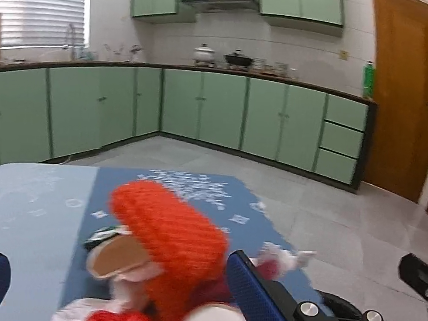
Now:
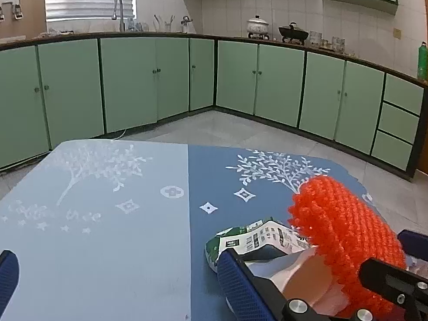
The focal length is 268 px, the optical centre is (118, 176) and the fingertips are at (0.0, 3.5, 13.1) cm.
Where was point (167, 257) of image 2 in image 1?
[57, 246]
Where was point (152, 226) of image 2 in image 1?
[52, 226]
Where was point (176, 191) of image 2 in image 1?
[76, 202]
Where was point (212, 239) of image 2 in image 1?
[91, 234]
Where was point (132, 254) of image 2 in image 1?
[33, 244]
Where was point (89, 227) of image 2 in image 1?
[7, 226]
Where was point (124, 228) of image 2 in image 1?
[32, 227]
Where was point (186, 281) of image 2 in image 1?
[67, 261]
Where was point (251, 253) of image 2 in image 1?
[101, 240]
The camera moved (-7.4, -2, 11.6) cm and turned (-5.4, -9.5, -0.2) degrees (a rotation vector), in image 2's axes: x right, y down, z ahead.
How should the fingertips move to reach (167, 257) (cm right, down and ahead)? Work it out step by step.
In image 1: (57, 246)
Lens distortion: too large to triangulate
Estimated depth ≈ 26.1 cm
Right of the camera ≈ 5.0 cm
Down from the camera ≈ 8.2 cm
From the fingertips = (right, down, depth) - fingertips = (5.0, 8.2, 26.1) - (0.0, 3.5, 13.1) = (5.0, 4.7, 13.0) cm
Between the fingers? no
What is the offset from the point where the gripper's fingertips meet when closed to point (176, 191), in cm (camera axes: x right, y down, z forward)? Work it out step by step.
In image 1: (76, 202)
Lens distortion: small
Without the rotation = (76, 202) rotated by (5.4, 9.5, 0.2) degrees = (121, 176)
Disparity in x = 121 - 176 = -55 px
Pixels from centre = 121 - 118 = 3 px
Depth = (focal length · move right - pixels from centre · move ahead) / disparity = (268 · (-7.4) - 3 · 11.6) / (-55) = (-1983.2 - 34.8) / (-55) = -2018 / (-55) = 36.7 cm
Right of the camera = (x - centre x) · depth / focal length = (176 - 118) · 36.7 / 268 = 7.9 cm
Down from the camera = (y - centre y) · depth / focal length = (191 - 176) · 36.7 / 268 = 2.1 cm
From the fingertips = (right, down, depth) - fingertips = (7.9, 2.1, 36.7) - (0.0, 3.5, 13.1) = (7.9, -1.4, 23.6) cm
Between the fingers? no
